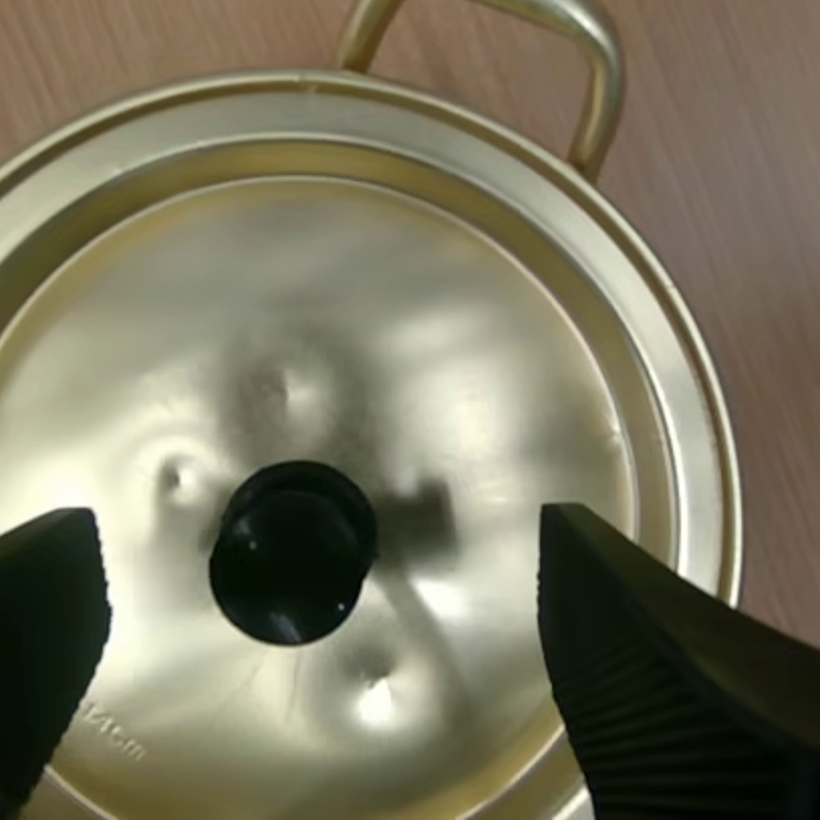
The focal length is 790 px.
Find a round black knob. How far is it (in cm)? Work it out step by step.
Pixel: (293, 553)
Edge pixels: (219, 521), (363, 584)
Size in the image = √((363 - 219)² + (584 - 521)²) = 157 px
Real size ≈ 2.5 cm
Depth = focal length × real size / size in the image = 790 × 2.5 / 157 = 12.6 cm
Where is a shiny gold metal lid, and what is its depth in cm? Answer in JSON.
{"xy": [349, 317], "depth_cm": 15.2}
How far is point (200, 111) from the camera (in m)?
0.148
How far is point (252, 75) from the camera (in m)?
0.149
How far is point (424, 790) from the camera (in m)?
0.152
